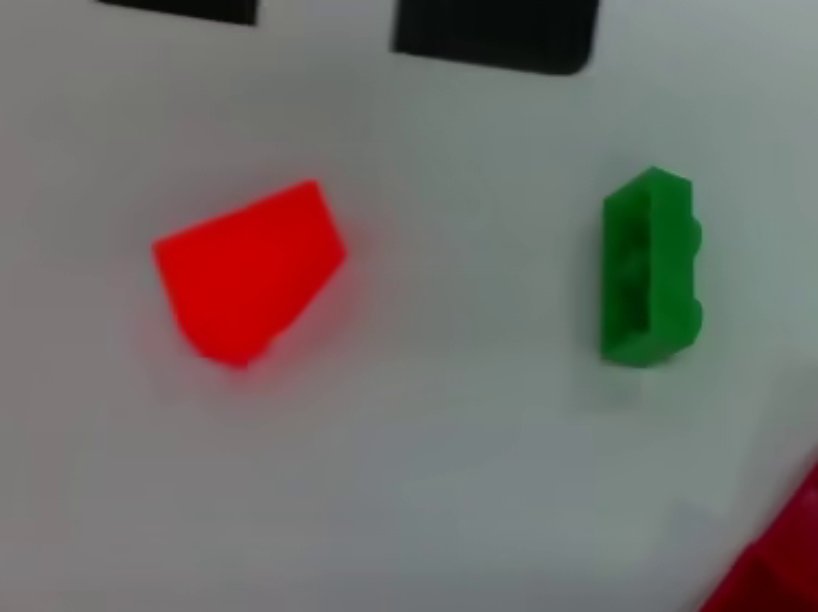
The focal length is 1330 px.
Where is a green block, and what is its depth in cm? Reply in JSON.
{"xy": [652, 316], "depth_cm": 21.9}
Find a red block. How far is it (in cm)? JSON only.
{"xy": [794, 573], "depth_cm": 20.8}
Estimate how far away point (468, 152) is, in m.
0.250
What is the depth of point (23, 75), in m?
0.265
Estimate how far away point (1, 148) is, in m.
0.259
